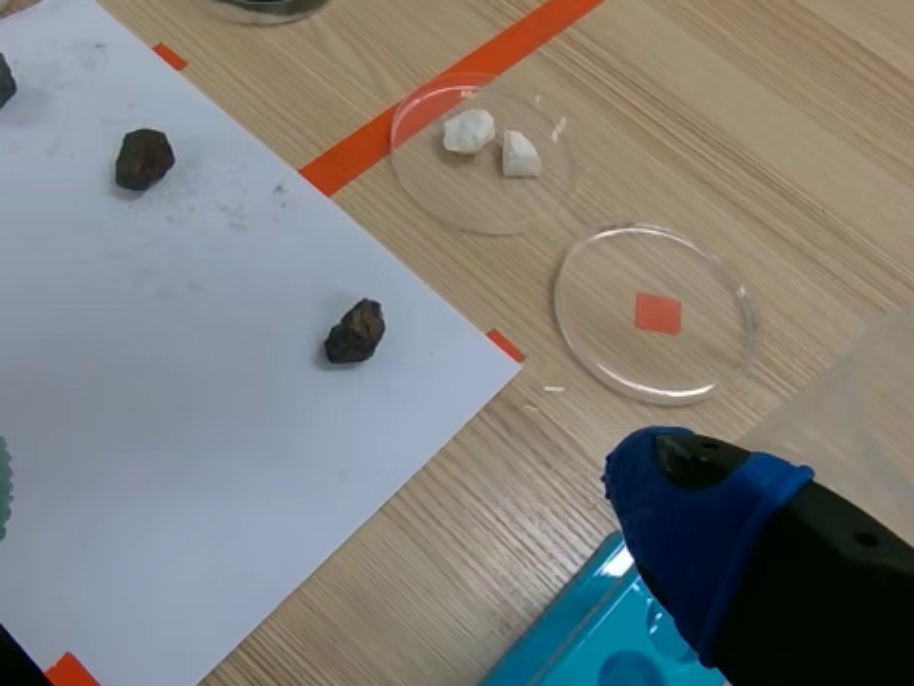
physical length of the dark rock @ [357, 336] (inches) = 1.1
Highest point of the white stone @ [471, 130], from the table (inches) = 0.6
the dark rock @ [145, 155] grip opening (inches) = 0.8
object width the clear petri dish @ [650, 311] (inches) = 3.6
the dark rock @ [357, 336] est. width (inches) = 0.7
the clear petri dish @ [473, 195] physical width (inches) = 3.6
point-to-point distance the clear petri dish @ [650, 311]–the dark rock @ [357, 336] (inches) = 5.5
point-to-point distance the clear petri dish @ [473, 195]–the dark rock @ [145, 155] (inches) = 5.8
